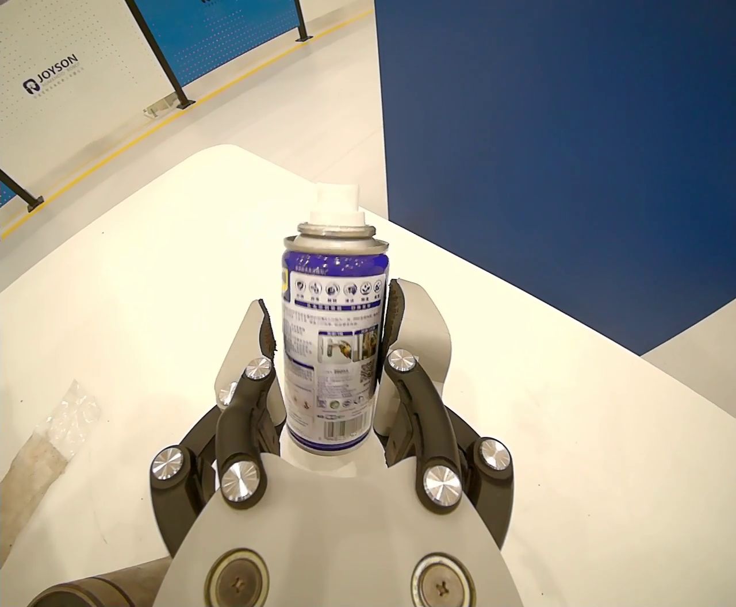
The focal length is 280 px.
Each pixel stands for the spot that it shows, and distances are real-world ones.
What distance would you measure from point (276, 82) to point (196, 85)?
2.236ft

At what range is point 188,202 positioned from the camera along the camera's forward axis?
30.9cm

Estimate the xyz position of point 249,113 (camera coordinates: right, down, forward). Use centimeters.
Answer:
(-71.0, -128.2, 190.4)

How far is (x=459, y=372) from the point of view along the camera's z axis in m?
0.163

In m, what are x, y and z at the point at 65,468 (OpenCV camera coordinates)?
(-0.191, 0.116, 0.173)

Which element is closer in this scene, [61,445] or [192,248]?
[61,445]

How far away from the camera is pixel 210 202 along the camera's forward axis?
30.3cm

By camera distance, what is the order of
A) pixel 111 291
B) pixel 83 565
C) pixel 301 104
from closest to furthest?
pixel 83 565 → pixel 111 291 → pixel 301 104

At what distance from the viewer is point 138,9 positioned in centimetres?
168.7

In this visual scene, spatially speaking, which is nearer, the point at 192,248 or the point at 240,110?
the point at 192,248

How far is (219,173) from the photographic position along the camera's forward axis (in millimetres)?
331

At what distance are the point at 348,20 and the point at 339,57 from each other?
39.45 inches

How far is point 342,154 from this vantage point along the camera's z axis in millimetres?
1449

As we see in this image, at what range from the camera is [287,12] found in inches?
90.94

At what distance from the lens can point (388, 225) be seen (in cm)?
23.5

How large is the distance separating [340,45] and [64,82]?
81.93 inches

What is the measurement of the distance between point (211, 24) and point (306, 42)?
34.92 inches

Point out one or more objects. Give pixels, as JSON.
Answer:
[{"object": "crumpled clear plastic wrapper", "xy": [53, 426]}, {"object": "blue spray can", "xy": [333, 344]}]
